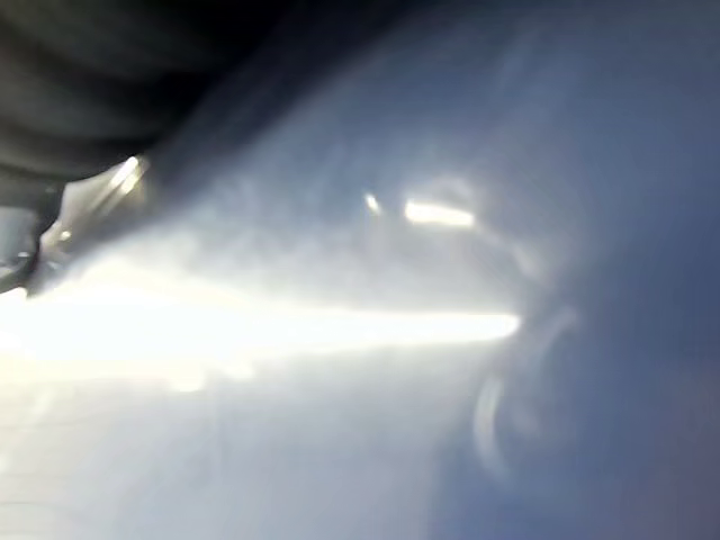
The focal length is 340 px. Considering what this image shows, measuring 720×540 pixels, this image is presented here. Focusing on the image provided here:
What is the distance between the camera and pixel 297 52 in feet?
0.438

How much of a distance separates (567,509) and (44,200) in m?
0.246

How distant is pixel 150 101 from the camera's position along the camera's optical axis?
0.123 m

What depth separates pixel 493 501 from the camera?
5.46 inches

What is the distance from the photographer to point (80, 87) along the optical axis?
0.111 meters

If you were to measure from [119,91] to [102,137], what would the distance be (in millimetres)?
22

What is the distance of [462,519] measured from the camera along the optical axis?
0.463 ft

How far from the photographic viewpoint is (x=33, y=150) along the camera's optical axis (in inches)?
4.70

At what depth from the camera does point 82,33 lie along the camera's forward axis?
0.091 m

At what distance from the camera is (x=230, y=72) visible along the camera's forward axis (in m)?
0.127

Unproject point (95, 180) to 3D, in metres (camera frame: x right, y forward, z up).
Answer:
(-0.126, 0.171, 0.051)

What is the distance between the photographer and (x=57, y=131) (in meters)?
0.122

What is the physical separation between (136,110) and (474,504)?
0.673ft

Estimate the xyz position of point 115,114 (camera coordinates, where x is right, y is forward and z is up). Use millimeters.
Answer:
(-83, 122, 60)

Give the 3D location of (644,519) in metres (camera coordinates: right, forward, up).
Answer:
(0.102, 0.115, -0.081)
